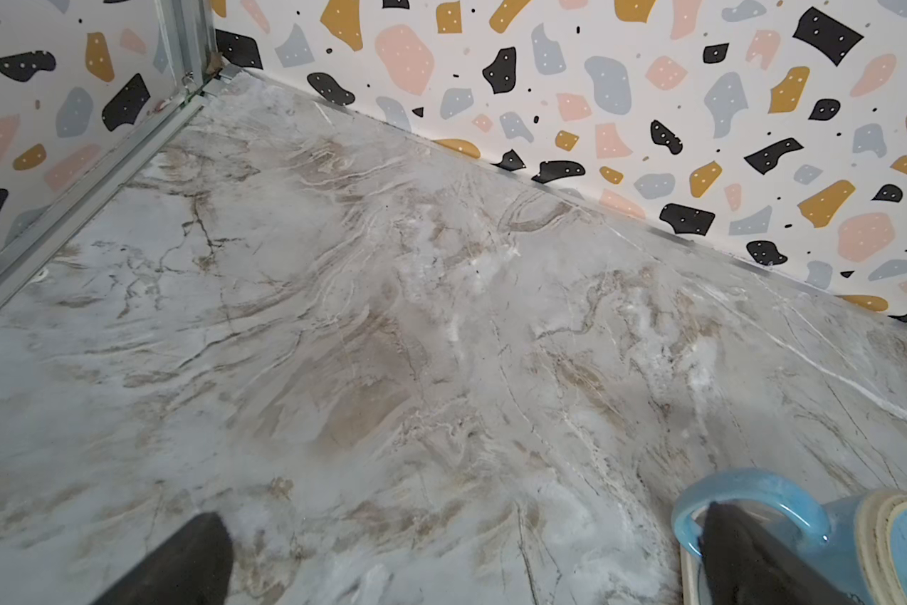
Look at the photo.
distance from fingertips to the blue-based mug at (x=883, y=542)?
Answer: The blue-based mug at (x=883, y=542) is located 22.6 centimetres from the end effector's fingertips.
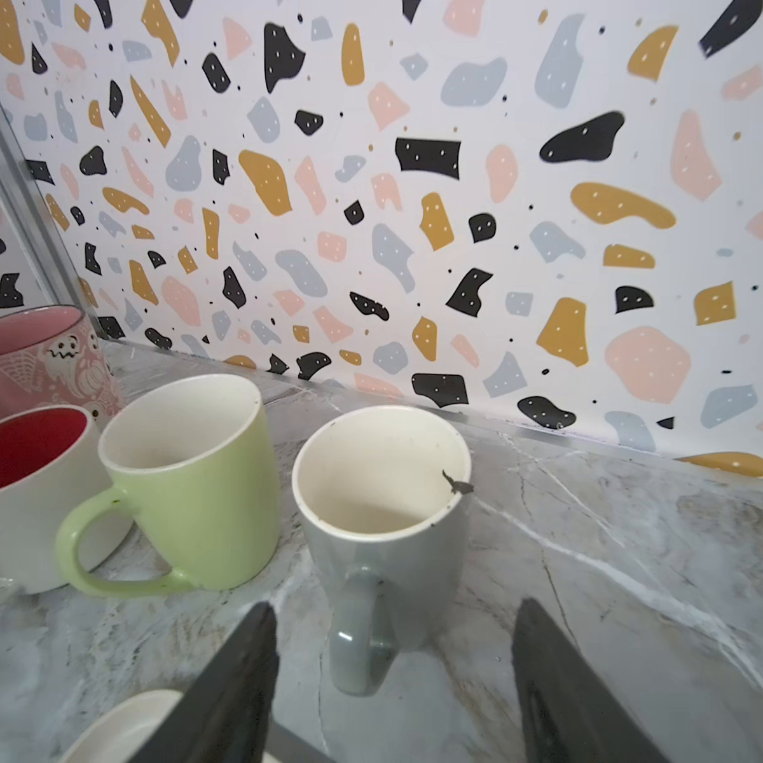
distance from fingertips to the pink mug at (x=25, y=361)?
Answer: The pink mug at (x=25, y=361) is located 32.0 centimetres from the end effector's fingertips.
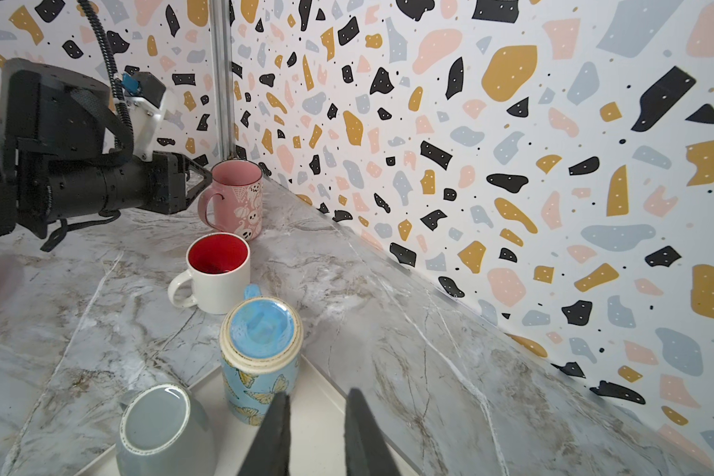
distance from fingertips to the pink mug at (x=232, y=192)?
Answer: The pink mug at (x=232, y=192) is located 44.7 centimetres from the end effector's fingertips.
